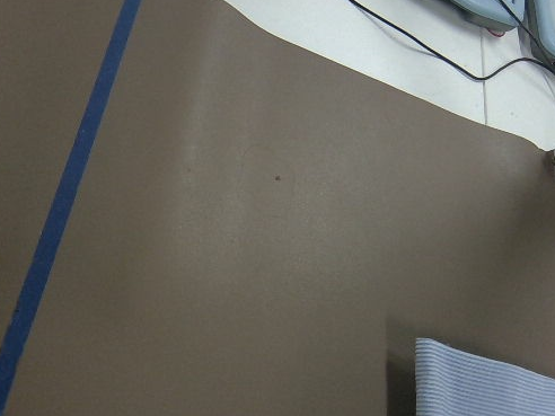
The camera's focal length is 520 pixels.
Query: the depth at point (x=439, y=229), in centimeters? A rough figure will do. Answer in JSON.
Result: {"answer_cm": 39}
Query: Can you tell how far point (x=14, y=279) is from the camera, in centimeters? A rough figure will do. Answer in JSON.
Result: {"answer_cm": 25}
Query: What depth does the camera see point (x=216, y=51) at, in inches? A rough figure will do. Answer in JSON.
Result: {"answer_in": 14}
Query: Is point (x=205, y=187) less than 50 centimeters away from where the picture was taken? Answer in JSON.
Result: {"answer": true}
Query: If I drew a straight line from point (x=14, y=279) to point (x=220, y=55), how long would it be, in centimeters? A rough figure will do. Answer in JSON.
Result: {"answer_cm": 20}
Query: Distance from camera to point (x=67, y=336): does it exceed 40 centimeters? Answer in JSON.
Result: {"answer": false}
